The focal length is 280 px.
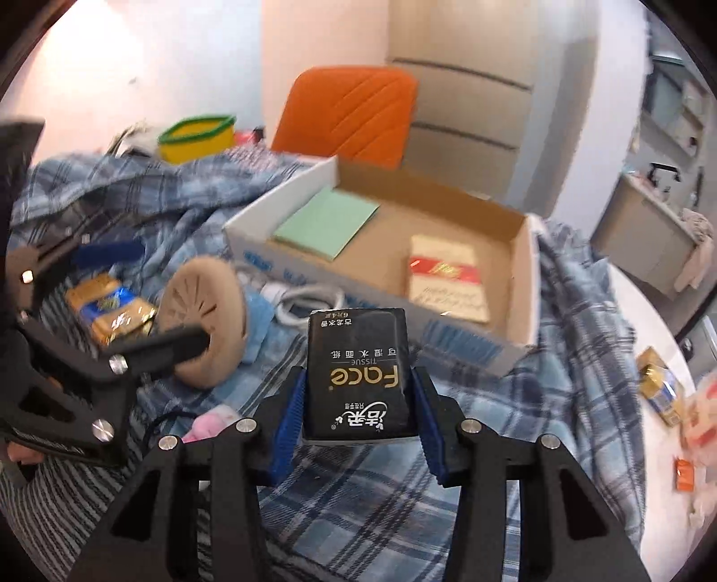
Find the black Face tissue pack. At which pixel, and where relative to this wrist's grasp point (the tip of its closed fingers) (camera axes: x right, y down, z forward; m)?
(356, 381), offset (-0.002, -0.003, -0.017)

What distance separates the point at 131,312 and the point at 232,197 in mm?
193

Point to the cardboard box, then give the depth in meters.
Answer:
(529, 286), 0.177 meters

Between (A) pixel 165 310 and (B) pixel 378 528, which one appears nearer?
(B) pixel 378 528

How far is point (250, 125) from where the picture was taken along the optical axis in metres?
2.613

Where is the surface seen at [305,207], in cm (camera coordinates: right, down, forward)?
(-5.6, -10.1, 27.8)

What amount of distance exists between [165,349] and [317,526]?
0.107 meters

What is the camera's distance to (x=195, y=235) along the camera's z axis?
24.6 centimetres

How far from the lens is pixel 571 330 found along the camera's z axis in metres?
0.177

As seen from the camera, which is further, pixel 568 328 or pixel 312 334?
pixel 568 328

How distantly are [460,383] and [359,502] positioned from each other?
9.6 centimetres

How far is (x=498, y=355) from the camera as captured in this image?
5.92 inches

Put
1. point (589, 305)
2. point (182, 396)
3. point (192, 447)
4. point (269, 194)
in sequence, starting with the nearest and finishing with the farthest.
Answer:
point (192, 447) → point (182, 396) → point (589, 305) → point (269, 194)

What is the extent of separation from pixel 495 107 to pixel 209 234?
3.140 feet

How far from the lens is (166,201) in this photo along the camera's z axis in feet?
0.811

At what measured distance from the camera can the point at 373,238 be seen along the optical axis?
0.859 feet

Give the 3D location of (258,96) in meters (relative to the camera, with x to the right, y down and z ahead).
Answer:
(-1.185, -2.445, 2.427)

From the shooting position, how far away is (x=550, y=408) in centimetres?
13.7

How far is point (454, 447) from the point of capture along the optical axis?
70 mm
